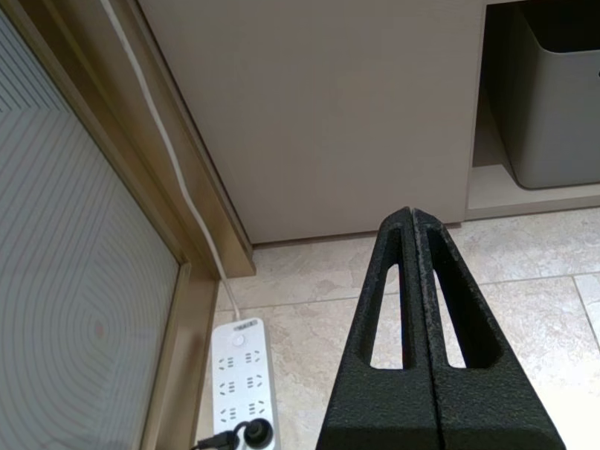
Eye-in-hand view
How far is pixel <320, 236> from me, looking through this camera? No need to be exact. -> 38 inches
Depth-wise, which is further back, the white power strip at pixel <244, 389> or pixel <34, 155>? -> The white power strip at pixel <244, 389>
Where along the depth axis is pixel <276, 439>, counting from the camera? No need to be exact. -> 28 inches
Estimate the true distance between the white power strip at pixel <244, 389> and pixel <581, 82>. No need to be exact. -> 27 inches
